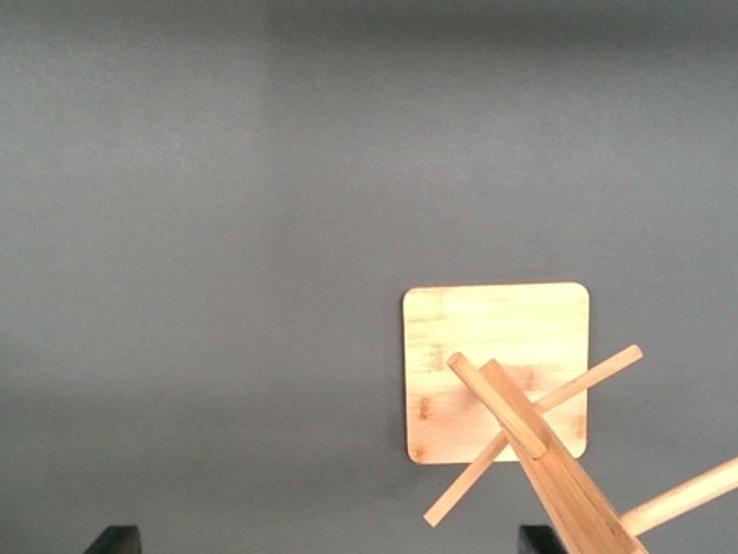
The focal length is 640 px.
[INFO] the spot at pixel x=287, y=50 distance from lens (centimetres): 56
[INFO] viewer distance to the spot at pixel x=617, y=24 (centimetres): 56
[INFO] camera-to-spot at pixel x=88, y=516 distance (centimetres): 59
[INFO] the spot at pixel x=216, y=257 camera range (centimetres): 57
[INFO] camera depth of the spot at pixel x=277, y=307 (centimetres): 58
